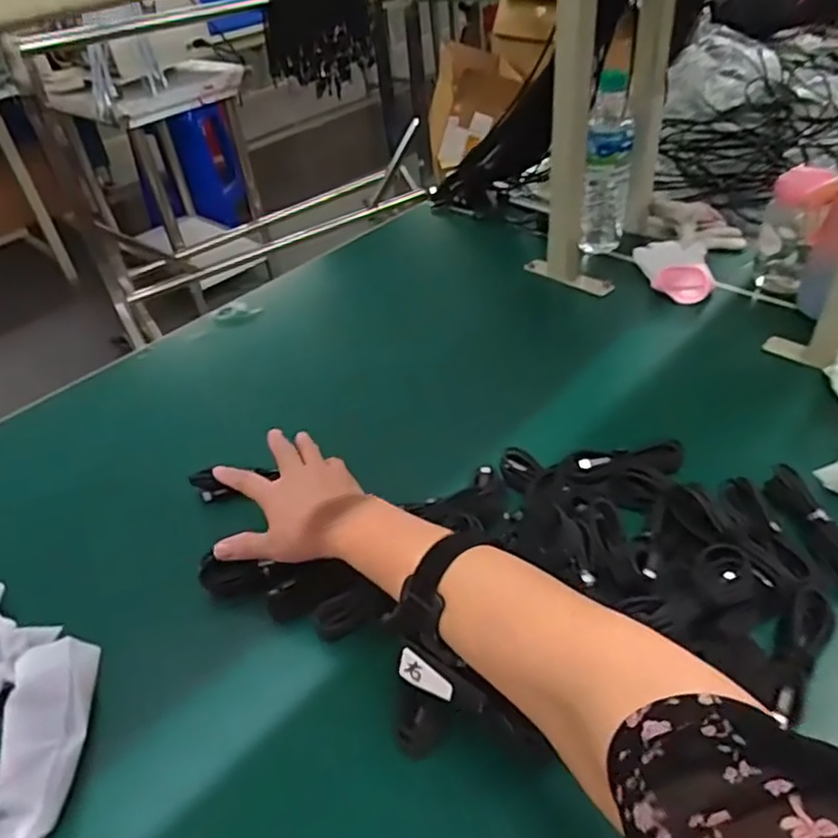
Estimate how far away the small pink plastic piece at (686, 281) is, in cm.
78.5
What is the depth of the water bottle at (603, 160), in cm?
84.5
